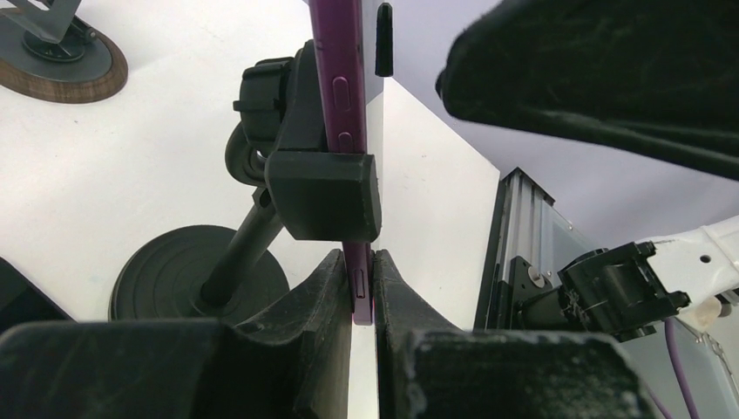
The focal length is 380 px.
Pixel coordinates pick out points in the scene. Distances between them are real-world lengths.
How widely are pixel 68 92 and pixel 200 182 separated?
109 millimetres

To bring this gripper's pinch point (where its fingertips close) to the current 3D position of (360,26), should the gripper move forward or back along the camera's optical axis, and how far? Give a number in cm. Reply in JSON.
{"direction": "back", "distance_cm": 8.4}

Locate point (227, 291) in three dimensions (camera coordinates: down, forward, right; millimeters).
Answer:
(48, 234, -91)

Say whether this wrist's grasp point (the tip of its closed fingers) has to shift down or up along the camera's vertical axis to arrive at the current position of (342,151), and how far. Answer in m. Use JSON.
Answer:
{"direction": "up", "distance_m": 0.029}

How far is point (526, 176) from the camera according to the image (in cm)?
65.8

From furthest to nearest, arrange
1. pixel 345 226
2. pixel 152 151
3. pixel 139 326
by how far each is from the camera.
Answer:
pixel 152 151 > pixel 345 226 > pixel 139 326

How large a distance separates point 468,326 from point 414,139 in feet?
0.862

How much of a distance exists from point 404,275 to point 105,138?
275 millimetres

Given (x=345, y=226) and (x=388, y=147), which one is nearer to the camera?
(x=345, y=226)

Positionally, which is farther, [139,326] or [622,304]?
[622,304]

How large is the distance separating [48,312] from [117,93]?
0.606 feet

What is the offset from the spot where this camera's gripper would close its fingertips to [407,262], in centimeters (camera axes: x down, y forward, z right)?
(3.3, 23.8, 3.8)

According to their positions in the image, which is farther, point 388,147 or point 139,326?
point 388,147

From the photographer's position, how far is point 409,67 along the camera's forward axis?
60.2 cm

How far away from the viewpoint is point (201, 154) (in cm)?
31.8

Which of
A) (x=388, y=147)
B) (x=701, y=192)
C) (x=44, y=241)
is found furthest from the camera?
(x=701, y=192)

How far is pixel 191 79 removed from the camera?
0.356 metres

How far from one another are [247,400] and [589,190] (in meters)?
0.709

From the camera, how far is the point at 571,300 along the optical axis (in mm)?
365

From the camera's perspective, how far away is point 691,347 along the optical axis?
2.189 feet

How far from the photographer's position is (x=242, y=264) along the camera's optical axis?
0.692ft

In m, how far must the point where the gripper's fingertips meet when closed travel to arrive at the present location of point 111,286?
0.179

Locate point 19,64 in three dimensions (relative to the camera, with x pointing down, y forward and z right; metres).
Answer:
(-0.104, 0.262, -0.248)

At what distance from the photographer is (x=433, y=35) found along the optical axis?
56.7cm

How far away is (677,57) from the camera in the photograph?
0.052 meters

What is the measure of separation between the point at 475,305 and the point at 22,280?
0.370m

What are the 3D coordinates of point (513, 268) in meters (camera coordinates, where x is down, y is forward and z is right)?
(0.069, 0.476, 0.175)
